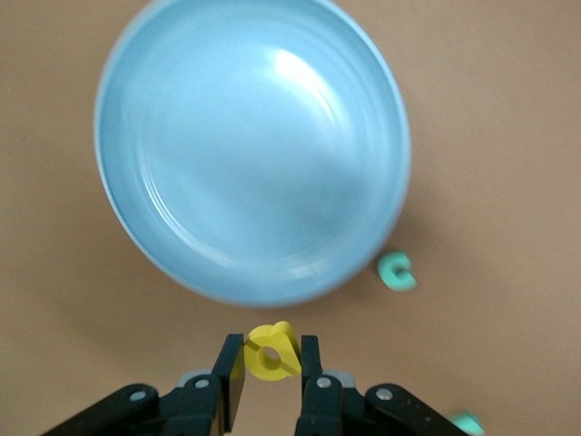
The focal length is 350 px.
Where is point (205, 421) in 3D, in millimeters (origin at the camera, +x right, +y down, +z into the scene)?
(-23, 52, 91)

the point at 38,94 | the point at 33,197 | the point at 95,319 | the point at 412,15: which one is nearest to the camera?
the point at 412,15

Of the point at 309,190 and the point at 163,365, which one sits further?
the point at 163,365

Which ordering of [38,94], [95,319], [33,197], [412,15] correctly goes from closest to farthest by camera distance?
[412,15] < [38,94] < [33,197] < [95,319]

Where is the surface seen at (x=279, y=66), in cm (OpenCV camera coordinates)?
(-0.9, -9.6, 21.7)

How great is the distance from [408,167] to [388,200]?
0.030 metres

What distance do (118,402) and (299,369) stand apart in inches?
2.95

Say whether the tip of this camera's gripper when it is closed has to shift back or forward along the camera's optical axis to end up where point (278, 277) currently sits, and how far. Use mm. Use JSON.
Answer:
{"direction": "forward", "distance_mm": 84}

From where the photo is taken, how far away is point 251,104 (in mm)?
227

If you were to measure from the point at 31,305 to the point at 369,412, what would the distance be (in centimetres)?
32.7

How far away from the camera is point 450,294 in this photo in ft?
0.813

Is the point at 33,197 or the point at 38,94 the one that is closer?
the point at 38,94

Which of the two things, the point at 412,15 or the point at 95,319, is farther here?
the point at 95,319

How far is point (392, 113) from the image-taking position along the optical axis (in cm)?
19.9

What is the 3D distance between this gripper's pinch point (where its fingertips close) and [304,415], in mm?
72

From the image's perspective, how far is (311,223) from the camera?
0.795ft

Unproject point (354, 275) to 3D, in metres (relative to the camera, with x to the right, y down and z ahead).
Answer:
(0.044, 0.039, 0.255)

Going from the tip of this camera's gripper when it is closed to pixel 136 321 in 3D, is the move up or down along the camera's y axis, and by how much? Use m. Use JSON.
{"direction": "down", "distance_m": 0.022}

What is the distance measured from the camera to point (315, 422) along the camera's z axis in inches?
3.55

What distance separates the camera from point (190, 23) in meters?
0.213

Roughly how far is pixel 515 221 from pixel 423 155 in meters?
0.074

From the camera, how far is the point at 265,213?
0.810ft

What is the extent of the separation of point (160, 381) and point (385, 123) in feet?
0.936

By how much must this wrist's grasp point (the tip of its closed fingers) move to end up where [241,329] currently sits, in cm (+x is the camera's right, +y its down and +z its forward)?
(-3.1, 2.4, 11.9)

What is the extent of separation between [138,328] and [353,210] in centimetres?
21.0

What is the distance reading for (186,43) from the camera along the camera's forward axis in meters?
0.219

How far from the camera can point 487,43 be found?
0.655ft
